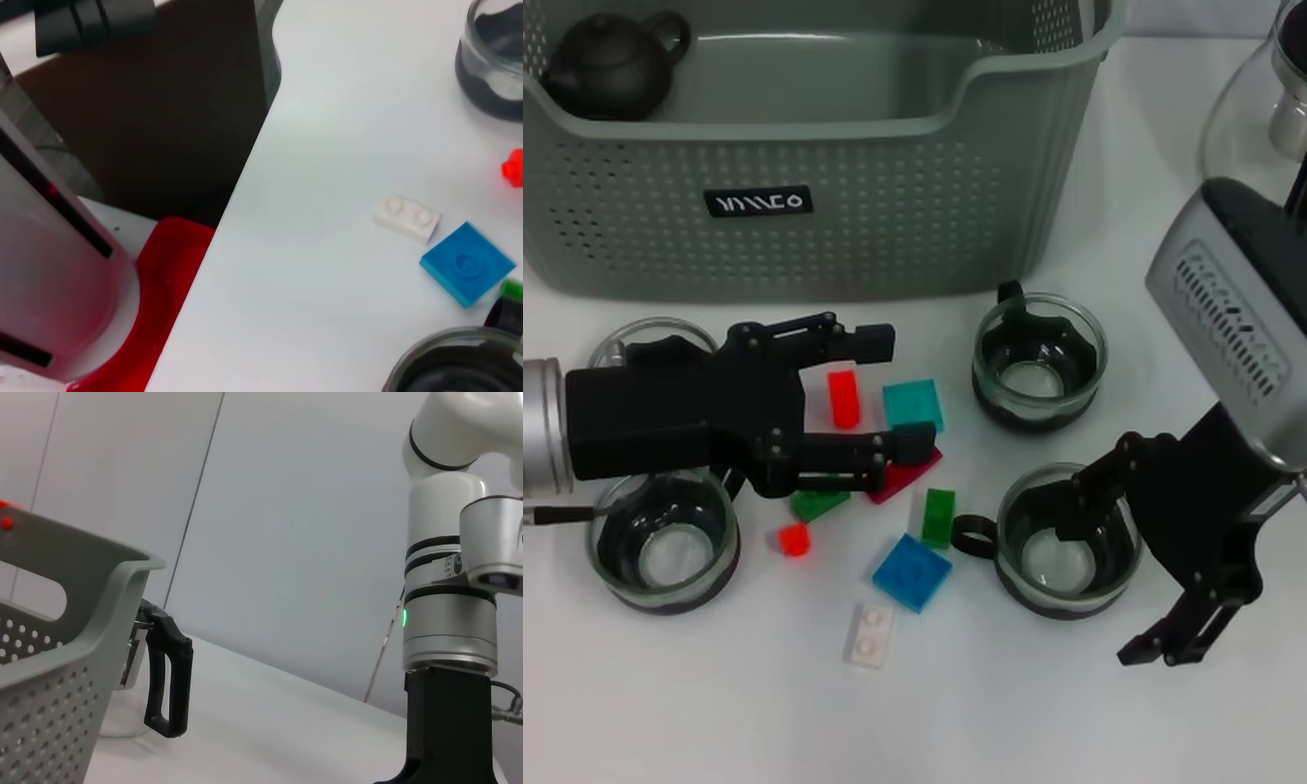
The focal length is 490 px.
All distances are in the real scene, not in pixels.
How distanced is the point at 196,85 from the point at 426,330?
2.456 ft

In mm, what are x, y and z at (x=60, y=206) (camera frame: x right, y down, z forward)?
(-239, 10, 579)

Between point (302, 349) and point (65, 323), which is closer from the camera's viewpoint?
point (302, 349)

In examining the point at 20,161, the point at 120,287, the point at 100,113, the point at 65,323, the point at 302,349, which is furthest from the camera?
the point at 100,113

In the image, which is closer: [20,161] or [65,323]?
[20,161]

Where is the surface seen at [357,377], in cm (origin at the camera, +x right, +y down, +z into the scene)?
(4.4, 8.5, 23.9)

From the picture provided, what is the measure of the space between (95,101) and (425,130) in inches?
25.38

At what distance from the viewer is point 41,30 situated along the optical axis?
73.2 centimetres

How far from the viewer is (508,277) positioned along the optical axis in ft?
0.833

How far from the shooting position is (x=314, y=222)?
28.0cm

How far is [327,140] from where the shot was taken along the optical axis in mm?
307

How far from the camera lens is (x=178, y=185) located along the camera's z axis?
108.4 centimetres

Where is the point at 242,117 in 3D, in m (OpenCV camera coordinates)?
(-0.051, -0.172, 1.051)

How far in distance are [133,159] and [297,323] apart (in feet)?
2.502

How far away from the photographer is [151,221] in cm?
93.5

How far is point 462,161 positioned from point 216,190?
926 mm

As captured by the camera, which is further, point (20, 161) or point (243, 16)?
point (243, 16)

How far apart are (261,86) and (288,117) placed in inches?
28.72

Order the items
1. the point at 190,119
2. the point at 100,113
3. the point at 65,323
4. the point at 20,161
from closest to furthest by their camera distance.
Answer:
the point at 20,161 < the point at 65,323 < the point at 100,113 < the point at 190,119

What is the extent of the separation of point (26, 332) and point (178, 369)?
40.6 cm

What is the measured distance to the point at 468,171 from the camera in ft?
0.934

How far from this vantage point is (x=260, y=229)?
283 millimetres

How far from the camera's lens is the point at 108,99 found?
825mm
